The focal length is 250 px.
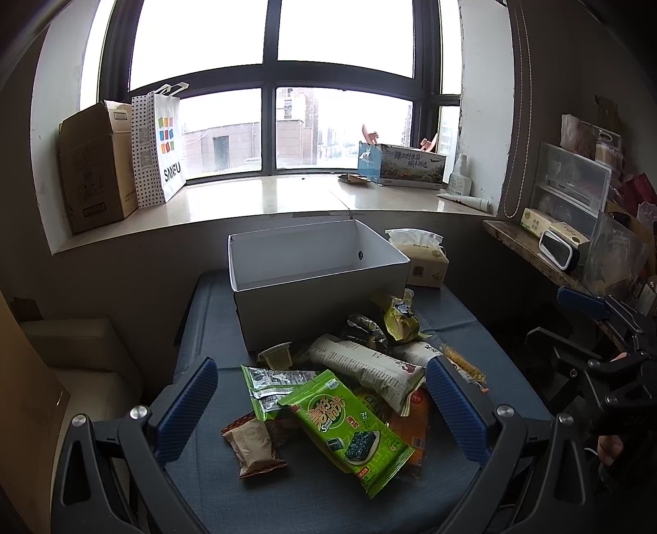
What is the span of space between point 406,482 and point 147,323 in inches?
30.00

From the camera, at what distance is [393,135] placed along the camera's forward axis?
1040 millimetres

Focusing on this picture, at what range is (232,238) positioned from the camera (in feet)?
1.570

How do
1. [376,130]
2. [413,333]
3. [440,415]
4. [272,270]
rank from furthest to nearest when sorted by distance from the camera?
[376,130] → [272,270] → [413,333] → [440,415]

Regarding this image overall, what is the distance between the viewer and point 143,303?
0.588 metres

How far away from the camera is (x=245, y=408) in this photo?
0.992 feet

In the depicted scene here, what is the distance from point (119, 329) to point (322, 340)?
0.708 m

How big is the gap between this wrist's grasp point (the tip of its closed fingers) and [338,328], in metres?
0.305

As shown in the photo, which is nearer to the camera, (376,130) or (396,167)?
(396,167)

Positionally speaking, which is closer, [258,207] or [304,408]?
[304,408]

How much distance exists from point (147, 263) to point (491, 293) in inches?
48.34

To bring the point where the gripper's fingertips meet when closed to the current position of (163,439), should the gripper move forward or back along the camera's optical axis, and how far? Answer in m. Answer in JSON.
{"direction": "back", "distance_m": 0.073}

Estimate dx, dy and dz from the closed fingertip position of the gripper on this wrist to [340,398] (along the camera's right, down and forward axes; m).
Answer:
(0.019, 0.095, 0.137)

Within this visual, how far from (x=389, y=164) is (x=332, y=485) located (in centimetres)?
94.4

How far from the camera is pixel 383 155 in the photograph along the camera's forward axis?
0.817 m

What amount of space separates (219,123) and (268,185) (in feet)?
1.382

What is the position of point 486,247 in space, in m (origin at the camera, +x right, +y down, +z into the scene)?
(0.576, -0.134, 0.757)

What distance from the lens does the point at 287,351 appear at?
1.075 ft

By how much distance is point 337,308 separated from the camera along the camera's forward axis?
15.88 inches

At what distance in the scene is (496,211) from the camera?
27.72 inches

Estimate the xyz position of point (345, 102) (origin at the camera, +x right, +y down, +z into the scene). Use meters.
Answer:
(0.096, -0.814, 0.912)

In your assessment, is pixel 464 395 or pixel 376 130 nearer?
pixel 464 395

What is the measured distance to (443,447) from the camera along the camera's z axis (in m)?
0.252

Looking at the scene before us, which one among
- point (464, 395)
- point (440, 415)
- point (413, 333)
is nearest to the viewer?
point (464, 395)

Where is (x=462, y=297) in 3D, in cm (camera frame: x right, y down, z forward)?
(53.3, 4.7, 86.6)

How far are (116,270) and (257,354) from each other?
0.500 meters

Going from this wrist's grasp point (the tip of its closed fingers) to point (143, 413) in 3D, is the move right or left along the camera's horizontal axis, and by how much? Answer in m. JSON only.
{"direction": "left", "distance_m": 0.061}
